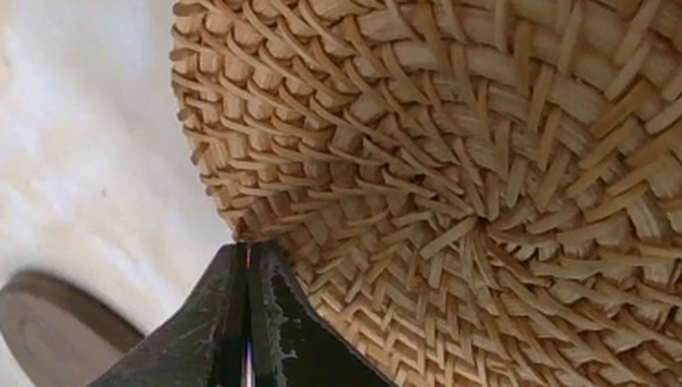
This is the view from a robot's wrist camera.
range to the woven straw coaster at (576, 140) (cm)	9.4
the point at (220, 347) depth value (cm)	9.3
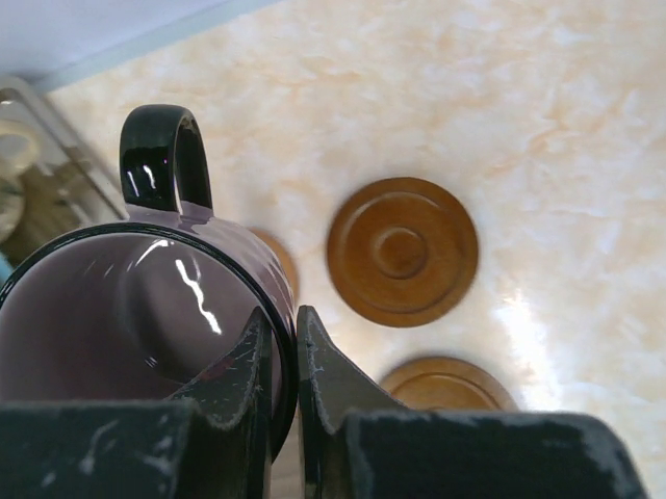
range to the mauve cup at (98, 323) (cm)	14.4
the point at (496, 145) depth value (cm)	33.8
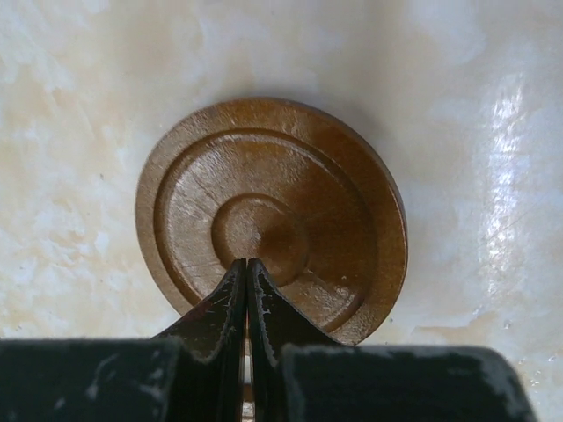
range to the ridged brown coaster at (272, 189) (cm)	13.6
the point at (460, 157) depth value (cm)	12.6
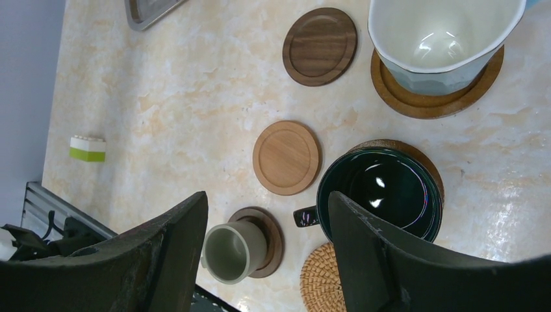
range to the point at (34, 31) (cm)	62.3
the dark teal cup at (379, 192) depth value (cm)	28.5
